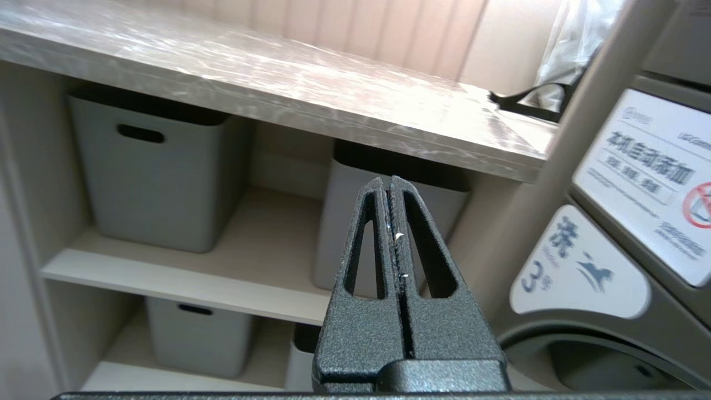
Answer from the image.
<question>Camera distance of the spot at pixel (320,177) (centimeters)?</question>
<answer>101.7 centimeters</answer>
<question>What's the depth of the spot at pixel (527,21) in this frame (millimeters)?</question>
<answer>802 millimeters</answer>
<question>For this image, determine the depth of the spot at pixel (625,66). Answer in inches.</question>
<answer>13.8 inches</answer>
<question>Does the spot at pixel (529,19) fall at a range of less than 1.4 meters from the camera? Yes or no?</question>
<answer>yes</answer>
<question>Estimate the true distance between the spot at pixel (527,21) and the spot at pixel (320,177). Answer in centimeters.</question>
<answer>63.4 centimeters</answer>
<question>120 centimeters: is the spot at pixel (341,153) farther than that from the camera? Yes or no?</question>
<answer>no</answer>
